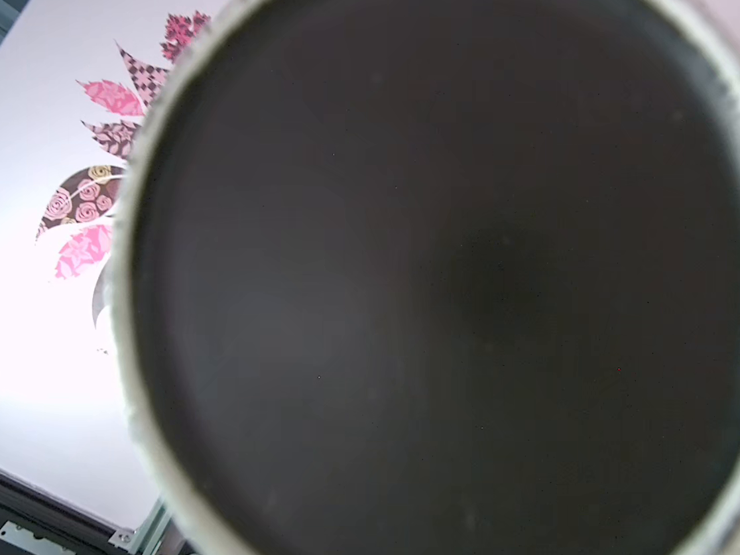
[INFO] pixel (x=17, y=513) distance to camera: 69 centimetres
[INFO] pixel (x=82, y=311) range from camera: 71 centimetres
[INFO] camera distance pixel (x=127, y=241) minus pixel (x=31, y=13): -60 centimetres
